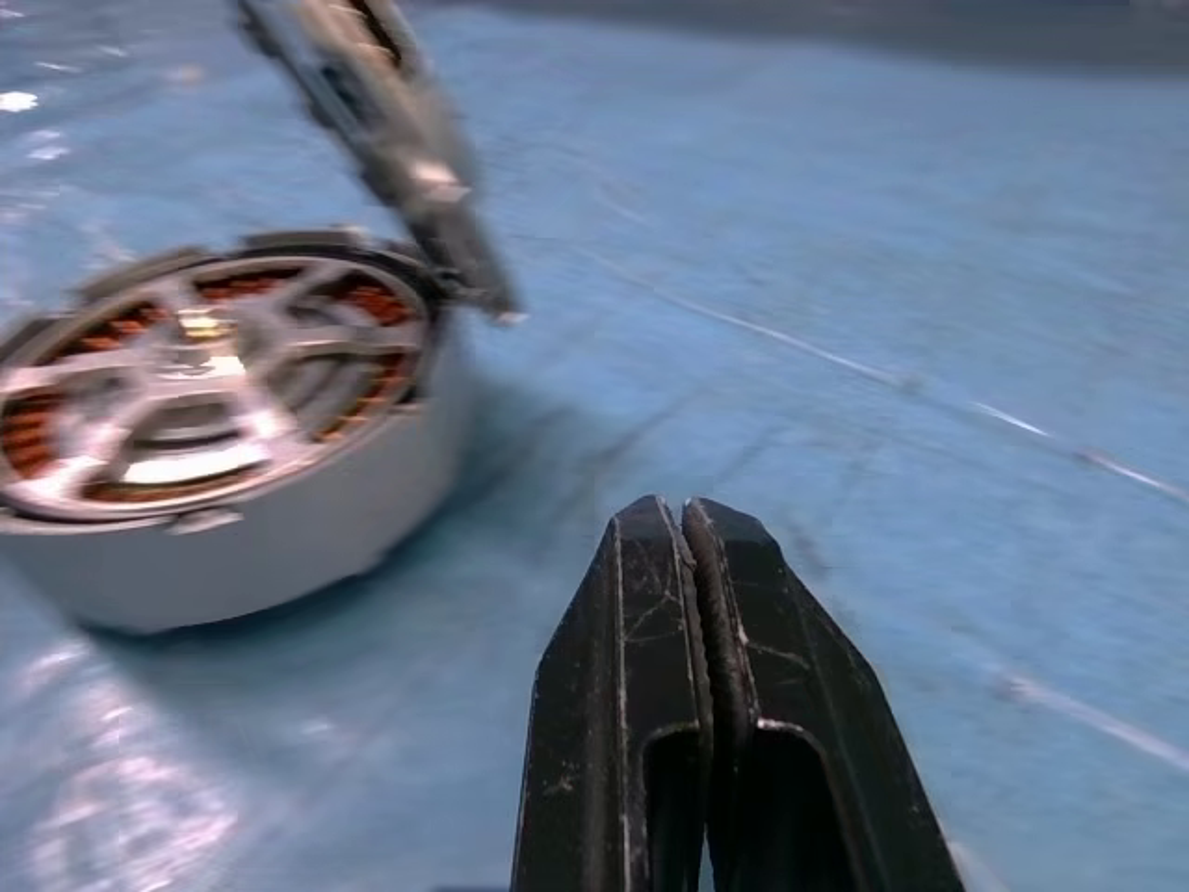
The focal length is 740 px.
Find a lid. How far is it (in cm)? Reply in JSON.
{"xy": [357, 64], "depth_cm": 10.1}
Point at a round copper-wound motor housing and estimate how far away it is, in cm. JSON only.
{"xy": [236, 422], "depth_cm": 12.8}
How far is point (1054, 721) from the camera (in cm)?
10.6
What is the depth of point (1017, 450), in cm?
14.8
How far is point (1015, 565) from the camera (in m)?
0.127
